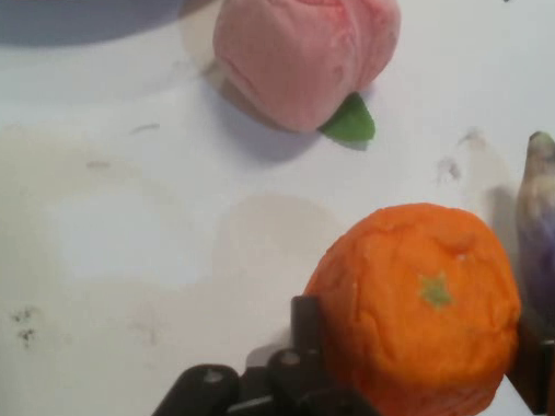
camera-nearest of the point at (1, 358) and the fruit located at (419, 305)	The fruit located at (419, 305).
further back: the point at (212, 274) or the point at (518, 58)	The point at (518, 58).
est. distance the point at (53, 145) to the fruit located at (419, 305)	17.2 cm.
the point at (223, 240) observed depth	25.6 cm.
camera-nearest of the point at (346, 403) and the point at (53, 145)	The point at (346, 403).
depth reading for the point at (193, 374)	13.2 cm.
